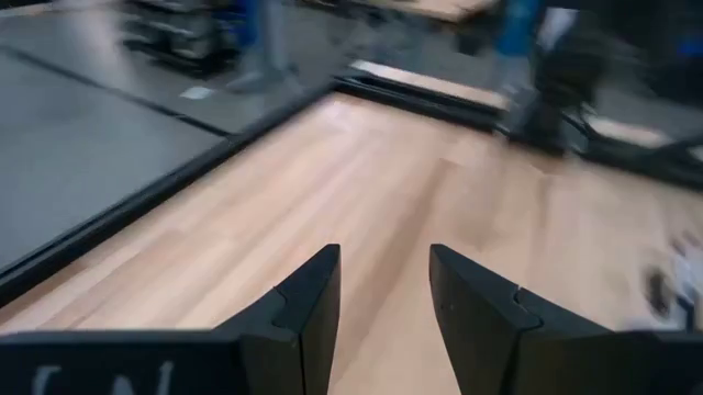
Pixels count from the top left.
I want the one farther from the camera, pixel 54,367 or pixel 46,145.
pixel 46,145
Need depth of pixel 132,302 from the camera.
about 0.308 metres
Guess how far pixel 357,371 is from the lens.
about 0.275 metres
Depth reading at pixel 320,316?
about 0.074 metres
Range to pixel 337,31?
about 1.926 metres
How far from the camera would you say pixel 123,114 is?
about 2.285 metres
